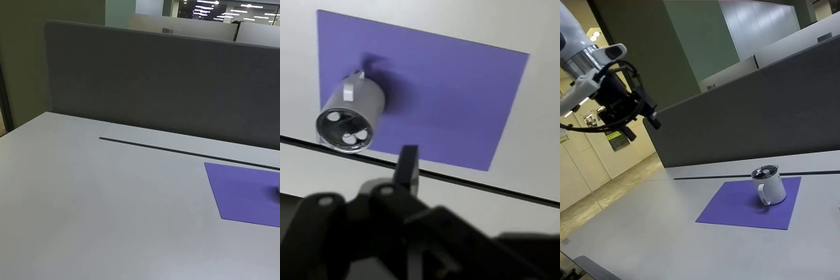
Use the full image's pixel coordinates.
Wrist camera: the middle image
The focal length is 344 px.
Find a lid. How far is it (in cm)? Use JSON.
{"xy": [345, 129], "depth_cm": 51.9}
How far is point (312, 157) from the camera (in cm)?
69.1
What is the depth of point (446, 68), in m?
0.553
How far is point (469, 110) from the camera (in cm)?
60.0
